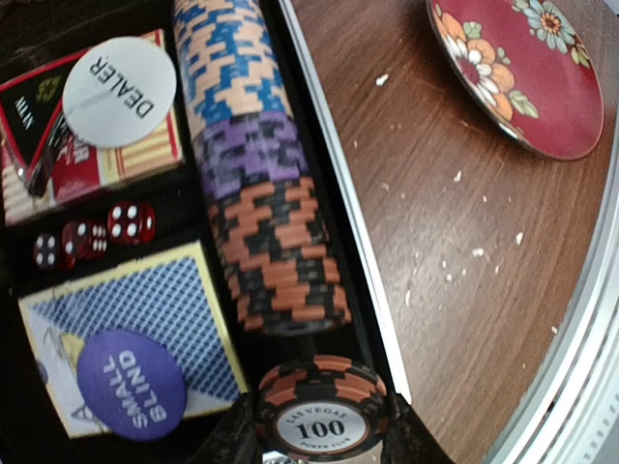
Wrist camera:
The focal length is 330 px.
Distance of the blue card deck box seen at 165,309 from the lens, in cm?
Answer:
10.7
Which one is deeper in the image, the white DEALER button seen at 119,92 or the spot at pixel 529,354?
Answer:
spot at pixel 529,354
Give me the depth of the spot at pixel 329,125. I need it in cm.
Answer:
11.4
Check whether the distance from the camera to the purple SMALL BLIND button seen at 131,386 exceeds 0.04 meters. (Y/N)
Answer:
Y.
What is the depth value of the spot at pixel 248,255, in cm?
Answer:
9.8
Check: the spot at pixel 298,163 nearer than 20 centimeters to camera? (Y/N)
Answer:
Y.
